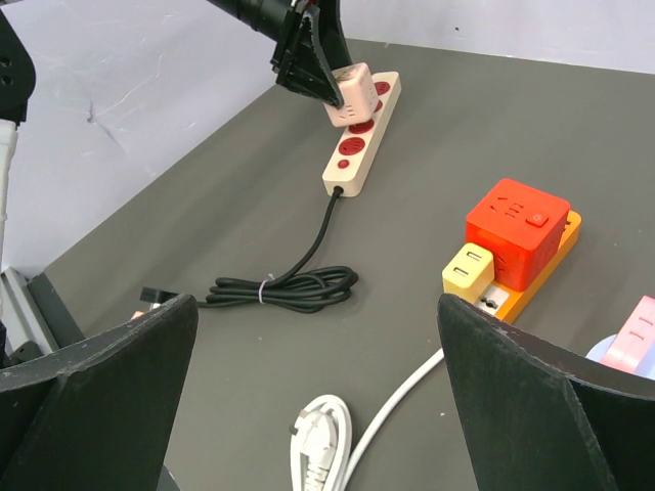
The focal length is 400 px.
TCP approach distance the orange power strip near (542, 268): 12.4 cm.
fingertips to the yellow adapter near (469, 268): 20.4 cm.
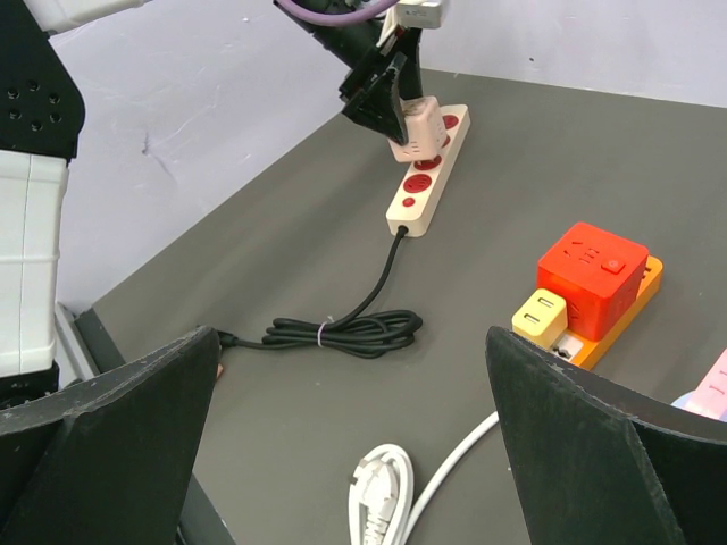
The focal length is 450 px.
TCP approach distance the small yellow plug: 11.3 cm.
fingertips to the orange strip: 30.9 cm.
